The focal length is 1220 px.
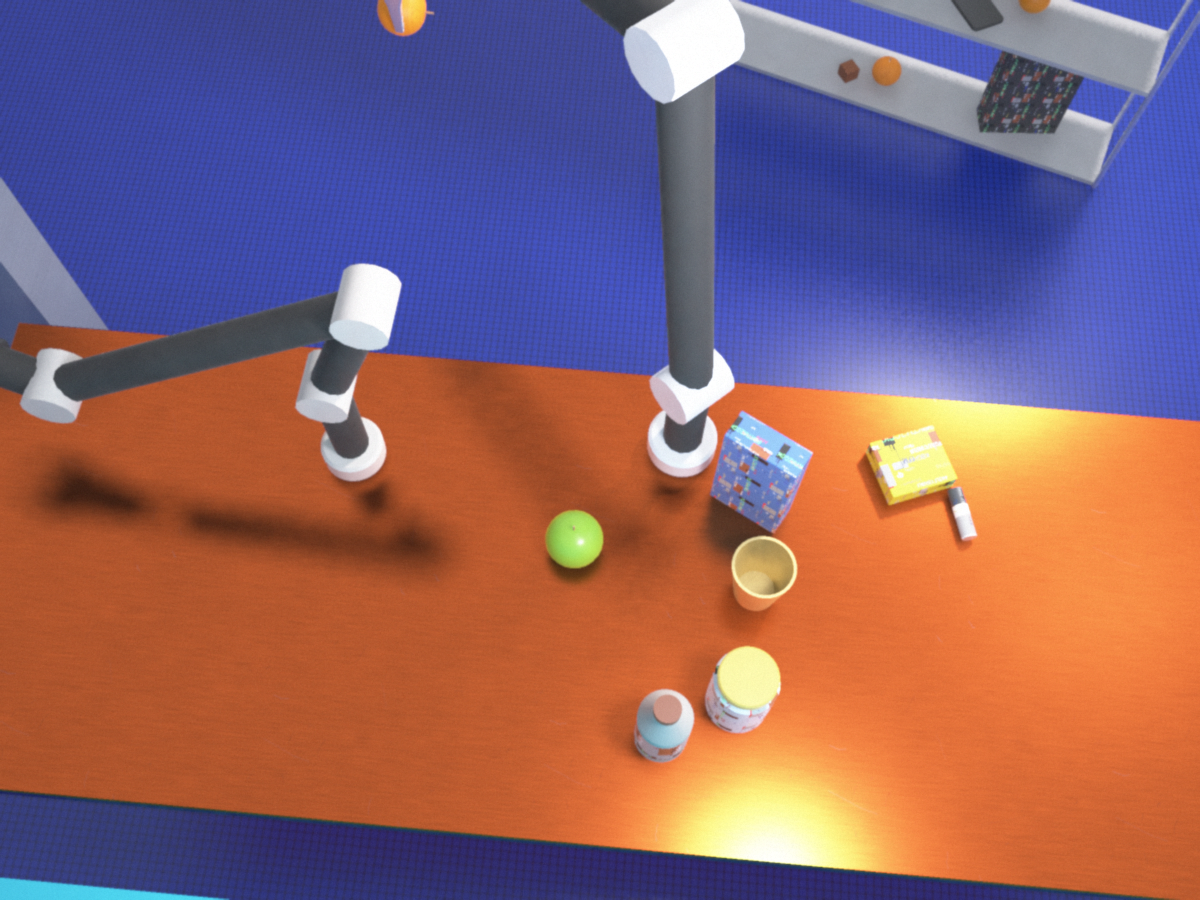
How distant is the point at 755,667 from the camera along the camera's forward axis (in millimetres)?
1307

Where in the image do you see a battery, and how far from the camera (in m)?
(962, 513), 1.496 m

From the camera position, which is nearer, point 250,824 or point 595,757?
point 595,757

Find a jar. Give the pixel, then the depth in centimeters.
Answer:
(742, 689), 129.7 centimeters

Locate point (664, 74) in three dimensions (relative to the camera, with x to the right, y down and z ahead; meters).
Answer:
(0.050, -0.293, 0.955)

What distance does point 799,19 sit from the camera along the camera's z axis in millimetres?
2708

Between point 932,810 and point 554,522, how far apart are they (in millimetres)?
537

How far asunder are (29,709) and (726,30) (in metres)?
1.077

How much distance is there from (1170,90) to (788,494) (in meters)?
1.810

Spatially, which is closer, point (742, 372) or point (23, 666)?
point (23, 666)

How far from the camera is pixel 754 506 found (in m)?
1.470

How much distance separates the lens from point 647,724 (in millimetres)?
1295

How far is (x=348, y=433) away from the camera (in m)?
1.438

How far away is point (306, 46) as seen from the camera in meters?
2.662

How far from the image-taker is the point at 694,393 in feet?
4.453

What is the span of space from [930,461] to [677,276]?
0.499 m

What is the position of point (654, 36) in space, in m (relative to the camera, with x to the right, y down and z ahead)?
(0.042, -0.317, 0.937)

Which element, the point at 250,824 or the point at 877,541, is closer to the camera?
the point at 877,541

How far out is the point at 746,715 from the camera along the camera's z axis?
51.58 inches
